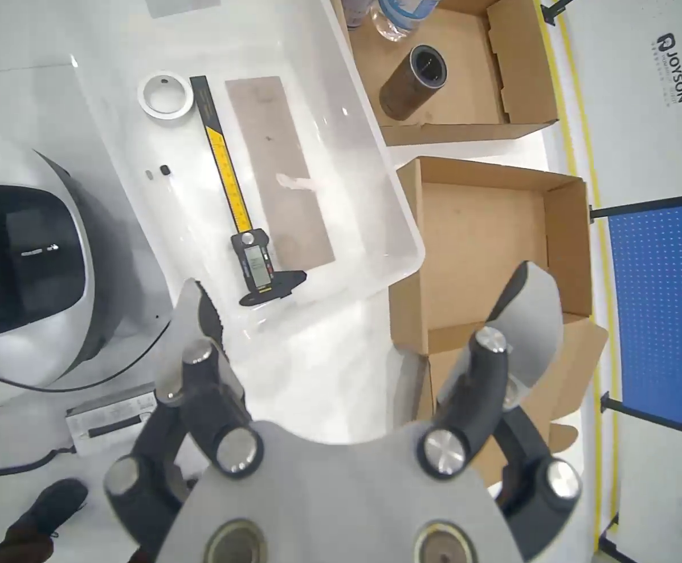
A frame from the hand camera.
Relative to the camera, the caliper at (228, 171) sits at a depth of two hundred sixty-seven millimetres.
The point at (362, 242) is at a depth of three hundred twenty-seven millimetres.
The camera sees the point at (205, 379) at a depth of seventy-nine millimetres.
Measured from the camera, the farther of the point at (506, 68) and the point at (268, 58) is the point at (506, 68).
